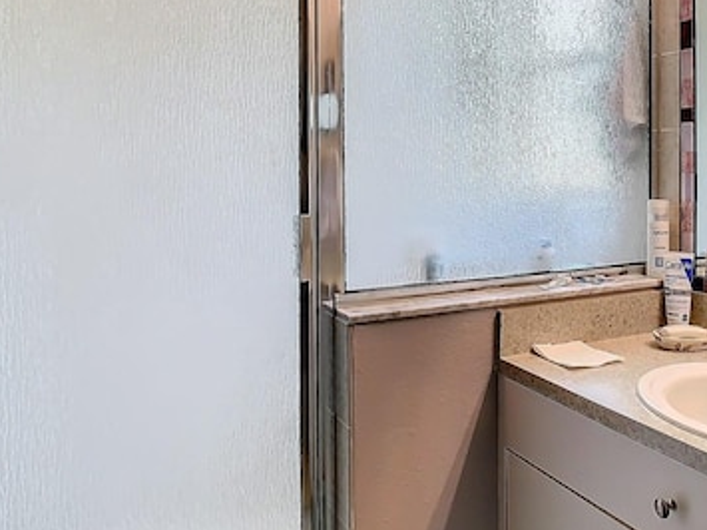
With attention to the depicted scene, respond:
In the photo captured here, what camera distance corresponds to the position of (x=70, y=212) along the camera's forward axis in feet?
4.25

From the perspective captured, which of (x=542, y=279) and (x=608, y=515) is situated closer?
(x=608, y=515)

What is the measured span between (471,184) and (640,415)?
2.06ft

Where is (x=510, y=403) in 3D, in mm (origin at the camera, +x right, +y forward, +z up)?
(343, 1475, -295)

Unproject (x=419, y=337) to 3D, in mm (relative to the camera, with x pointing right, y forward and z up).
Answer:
(141, 1434, -147)

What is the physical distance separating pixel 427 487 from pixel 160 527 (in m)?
0.52

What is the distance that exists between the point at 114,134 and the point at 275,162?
295mm

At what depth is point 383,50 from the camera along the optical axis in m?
1.43

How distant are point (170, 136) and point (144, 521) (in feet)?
2.40

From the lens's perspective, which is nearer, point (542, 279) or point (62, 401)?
point (62, 401)

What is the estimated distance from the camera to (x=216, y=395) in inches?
56.6

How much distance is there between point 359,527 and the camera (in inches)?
57.5

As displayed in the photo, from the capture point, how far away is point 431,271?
1534 millimetres

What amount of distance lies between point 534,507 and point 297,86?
988mm

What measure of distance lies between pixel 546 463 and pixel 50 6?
1.25m

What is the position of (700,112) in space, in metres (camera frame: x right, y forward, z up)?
(0.87, 1.58, 0.38)

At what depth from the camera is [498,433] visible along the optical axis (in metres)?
1.53

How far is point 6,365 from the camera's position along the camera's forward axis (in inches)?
51.3

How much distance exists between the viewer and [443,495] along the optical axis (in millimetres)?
1509

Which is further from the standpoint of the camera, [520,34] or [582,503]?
[520,34]

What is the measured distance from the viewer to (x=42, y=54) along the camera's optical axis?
4.08 feet
